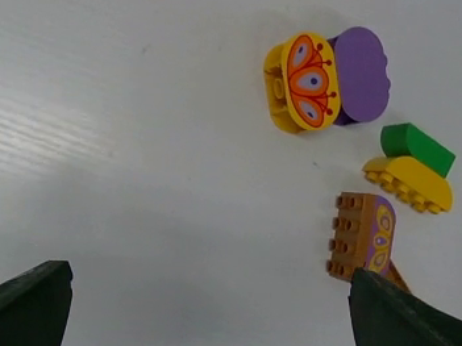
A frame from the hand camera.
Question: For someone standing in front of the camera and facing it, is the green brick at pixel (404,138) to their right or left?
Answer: left

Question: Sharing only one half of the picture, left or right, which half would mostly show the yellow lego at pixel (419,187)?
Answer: right

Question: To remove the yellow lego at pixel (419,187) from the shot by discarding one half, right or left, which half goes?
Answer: right

